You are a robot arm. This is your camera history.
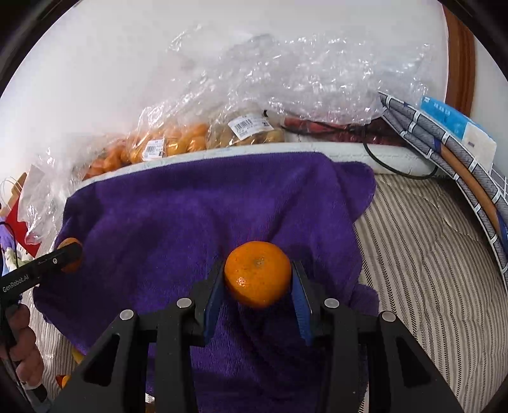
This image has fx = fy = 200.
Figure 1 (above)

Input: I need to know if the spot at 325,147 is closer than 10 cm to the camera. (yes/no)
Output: No
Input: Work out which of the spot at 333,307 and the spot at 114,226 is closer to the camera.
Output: spot at 333,307
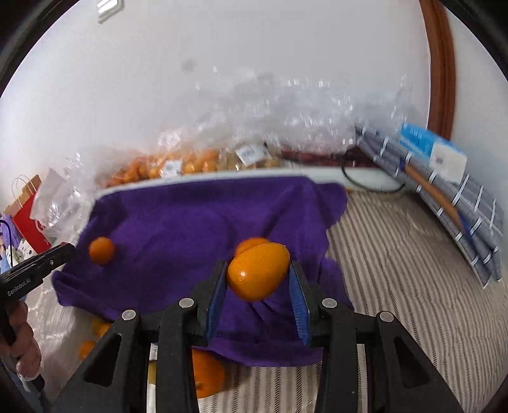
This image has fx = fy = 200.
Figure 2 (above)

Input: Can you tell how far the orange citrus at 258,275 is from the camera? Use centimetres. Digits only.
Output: 10.1
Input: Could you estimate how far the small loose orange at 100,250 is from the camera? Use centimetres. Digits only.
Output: 19.3
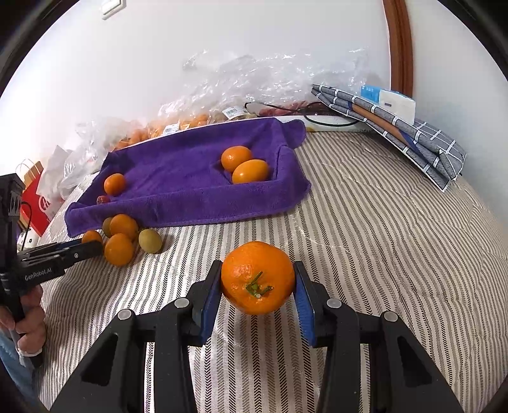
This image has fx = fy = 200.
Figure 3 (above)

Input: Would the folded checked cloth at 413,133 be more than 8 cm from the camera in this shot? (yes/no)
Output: Yes
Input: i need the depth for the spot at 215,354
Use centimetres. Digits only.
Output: 10.3
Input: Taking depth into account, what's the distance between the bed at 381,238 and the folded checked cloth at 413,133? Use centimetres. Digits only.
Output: 17.8
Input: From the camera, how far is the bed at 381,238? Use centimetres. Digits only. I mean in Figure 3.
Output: 15.3
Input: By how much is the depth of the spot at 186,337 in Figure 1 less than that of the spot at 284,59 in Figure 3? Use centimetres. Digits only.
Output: 28.4
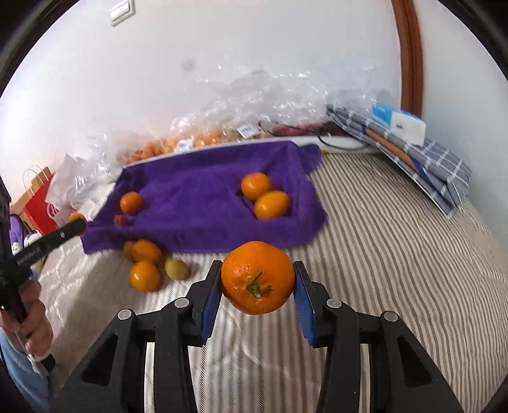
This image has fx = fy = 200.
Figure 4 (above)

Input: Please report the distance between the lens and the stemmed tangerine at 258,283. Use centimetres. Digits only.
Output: 9.3
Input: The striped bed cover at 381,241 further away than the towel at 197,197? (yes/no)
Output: No
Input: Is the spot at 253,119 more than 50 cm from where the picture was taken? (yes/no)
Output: No
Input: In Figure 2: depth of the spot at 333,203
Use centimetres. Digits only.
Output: 22.9
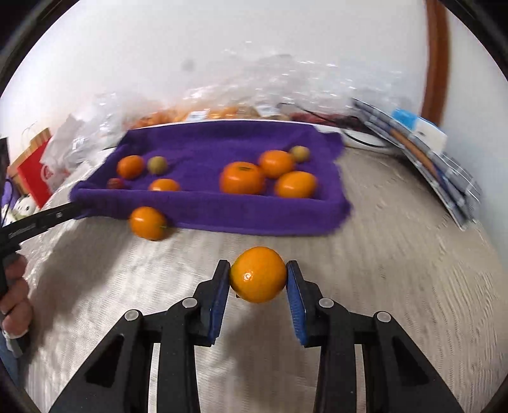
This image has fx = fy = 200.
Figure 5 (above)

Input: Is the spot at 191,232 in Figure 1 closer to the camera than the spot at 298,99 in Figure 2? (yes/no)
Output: Yes
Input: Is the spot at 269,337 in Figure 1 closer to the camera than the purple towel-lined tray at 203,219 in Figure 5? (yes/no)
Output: Yes
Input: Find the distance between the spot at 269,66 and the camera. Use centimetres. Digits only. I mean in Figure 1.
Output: 23.2
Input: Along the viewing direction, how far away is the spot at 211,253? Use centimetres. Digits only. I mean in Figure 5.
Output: 16.6
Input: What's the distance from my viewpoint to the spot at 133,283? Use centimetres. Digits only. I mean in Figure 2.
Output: 18.3
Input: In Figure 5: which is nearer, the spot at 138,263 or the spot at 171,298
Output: spot at 171,298
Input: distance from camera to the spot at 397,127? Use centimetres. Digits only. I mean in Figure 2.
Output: 31.0
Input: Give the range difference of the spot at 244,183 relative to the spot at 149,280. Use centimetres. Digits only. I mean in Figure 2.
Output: 7.2
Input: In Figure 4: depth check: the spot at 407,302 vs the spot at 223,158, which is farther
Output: spot at 223,158
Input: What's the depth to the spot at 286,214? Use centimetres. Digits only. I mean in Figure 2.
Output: 22.4
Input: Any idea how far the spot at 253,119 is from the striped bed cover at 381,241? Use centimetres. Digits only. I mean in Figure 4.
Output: 35.5
